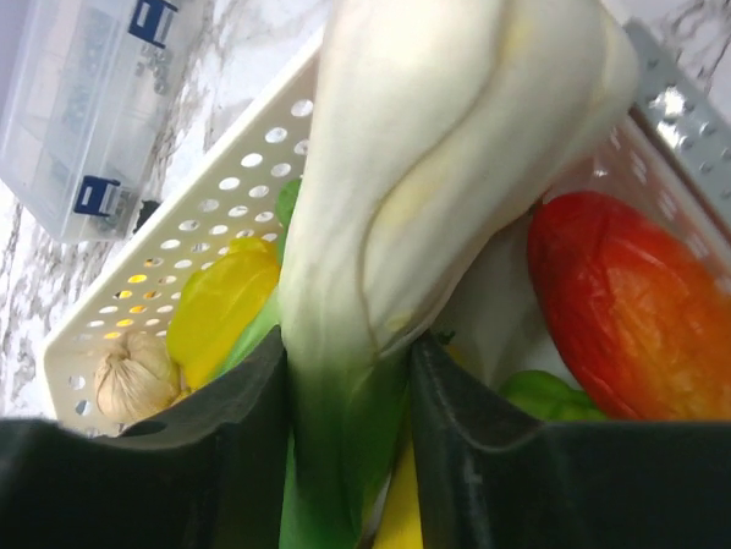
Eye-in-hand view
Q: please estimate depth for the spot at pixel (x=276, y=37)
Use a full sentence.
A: The spot at pixel (x=276, y=37) has a depth from the camera of 27.7 cm.
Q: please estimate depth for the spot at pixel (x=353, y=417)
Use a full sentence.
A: The spot at pixel (x=353, y=417) has a depth from the camera of 11.5 cm.
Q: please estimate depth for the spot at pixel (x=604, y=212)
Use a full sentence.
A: The spot at pixel (x=604, y=212) has a depth from the camera of 13.7 cm.
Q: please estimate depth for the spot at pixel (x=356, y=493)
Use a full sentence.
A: The spot at pixel (x=356, y=493) has a depth from the camera of 12.6 cm.
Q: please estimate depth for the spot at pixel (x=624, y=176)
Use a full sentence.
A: The spot at pixel (x=624, y=176) has a depth from the camera of 15.5 cm.
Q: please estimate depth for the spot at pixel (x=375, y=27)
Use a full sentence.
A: The spot at pixel (x=375, y=27) has a depth from the camera of 8.0 cm.
